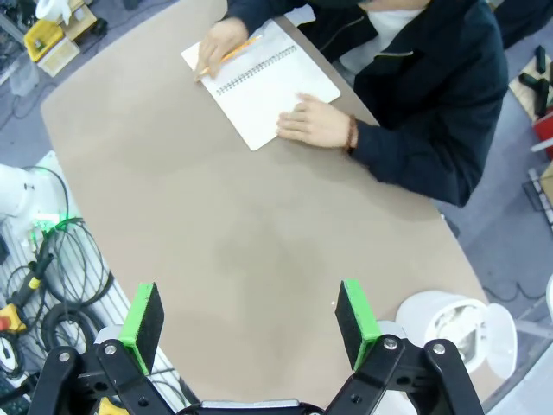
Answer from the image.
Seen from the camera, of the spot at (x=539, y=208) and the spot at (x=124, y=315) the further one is the spot at (x=539, y=208).
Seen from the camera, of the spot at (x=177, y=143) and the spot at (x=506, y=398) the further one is the spot at (x=506, y=398).
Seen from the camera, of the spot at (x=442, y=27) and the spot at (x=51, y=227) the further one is the spot at (x=51, y=227).
